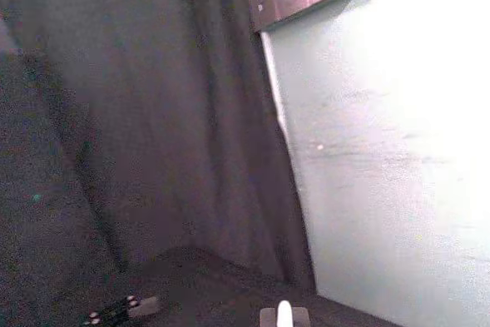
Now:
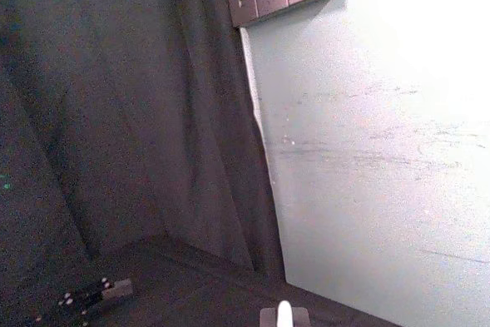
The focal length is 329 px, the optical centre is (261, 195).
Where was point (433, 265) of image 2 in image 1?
[480, 274]
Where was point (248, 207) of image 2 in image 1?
[275, 215]
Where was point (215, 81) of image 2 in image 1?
[237, 88]
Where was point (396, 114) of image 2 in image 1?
[431, 111]
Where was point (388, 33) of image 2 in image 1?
[419, 25]
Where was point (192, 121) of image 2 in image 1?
[216, 130]
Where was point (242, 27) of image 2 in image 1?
[263, 32]
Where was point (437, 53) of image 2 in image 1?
[476, 42]
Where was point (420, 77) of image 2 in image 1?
[457, 70]
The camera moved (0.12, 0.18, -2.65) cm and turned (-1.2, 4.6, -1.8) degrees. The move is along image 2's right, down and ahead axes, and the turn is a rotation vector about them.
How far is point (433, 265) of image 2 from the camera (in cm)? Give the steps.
In image 1: (480, 274)
Lens distortion: small
Corrected for the turn = (480, 274) rotated by (1.2, -4.6, 1.8) degrees = (441, 269)
Disparity in x = 441 - 433 = 8 px, too small to triangulate
Depth ≈ 69.1 cm
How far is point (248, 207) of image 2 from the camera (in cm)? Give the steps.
In image 1: (275, 215)
Lens distortion: small
Corrected for the turn = (275, 215) rotated by (1.2, -4.6, 1.8) degrees = (248, 208)
Disparity in y = 208 - 207 = 1 px, too small to triangulate
Depth ≈ 92.5 cm
